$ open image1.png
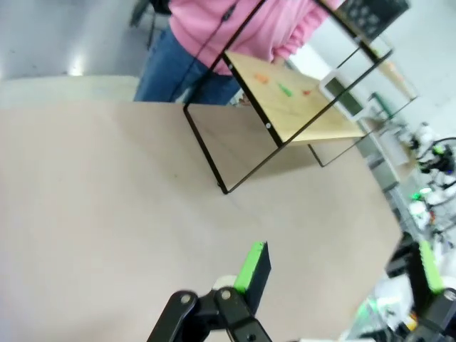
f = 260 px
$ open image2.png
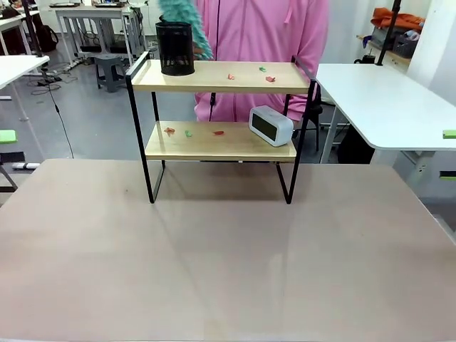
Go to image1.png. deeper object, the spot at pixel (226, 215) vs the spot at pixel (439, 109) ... The spot at pixel (439, 109).
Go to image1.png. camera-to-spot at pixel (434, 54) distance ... 173.4 cm.
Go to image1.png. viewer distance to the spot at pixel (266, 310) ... 39.8 cm.
